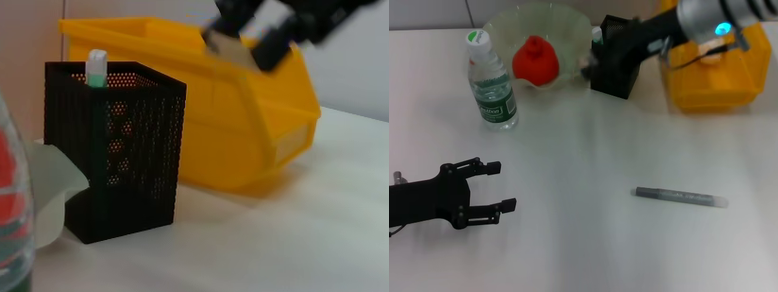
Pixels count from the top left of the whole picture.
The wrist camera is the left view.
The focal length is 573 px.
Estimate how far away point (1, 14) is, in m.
0.488
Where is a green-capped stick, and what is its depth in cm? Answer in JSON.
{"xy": [95, 67], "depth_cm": 35.2}
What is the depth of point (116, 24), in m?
0.574
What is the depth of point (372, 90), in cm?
88.2
